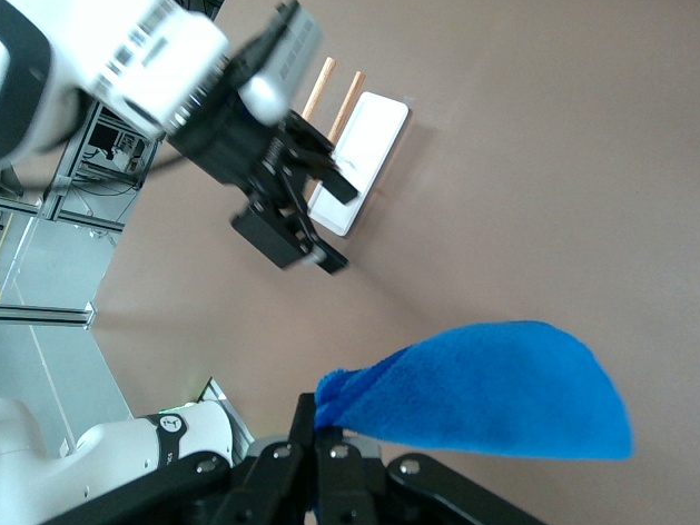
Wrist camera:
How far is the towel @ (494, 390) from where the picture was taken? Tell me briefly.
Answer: The towel @ (494, 390) sits about 17.4 cm away.
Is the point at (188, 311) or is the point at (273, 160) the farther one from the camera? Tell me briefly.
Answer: The more distant is the point at (188, 311).
